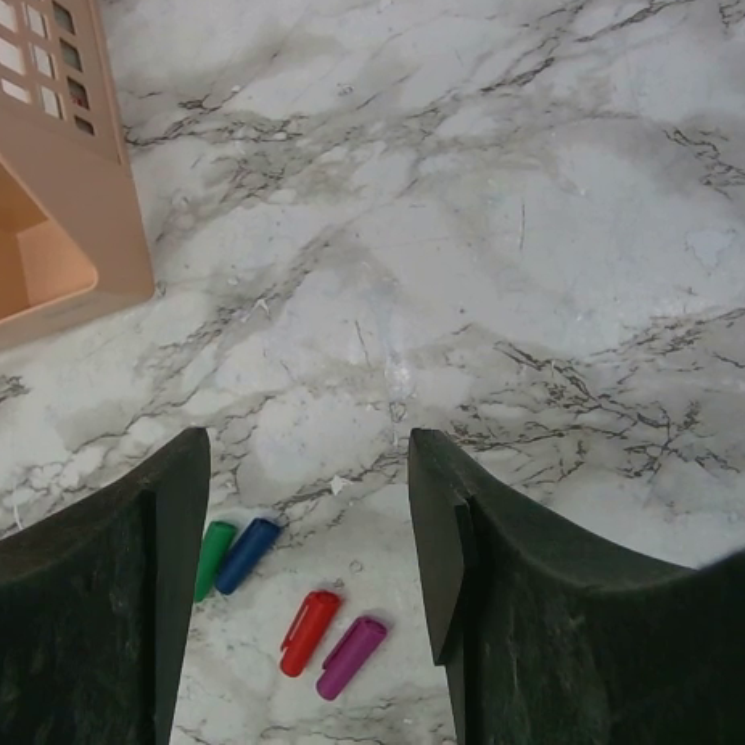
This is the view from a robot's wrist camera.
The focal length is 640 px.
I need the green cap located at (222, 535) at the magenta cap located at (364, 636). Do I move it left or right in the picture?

Right.

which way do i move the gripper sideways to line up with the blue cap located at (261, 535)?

Left.

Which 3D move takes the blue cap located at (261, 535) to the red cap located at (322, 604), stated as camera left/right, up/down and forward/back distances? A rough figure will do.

3 cm right; 3 cm down; 1 cm back.

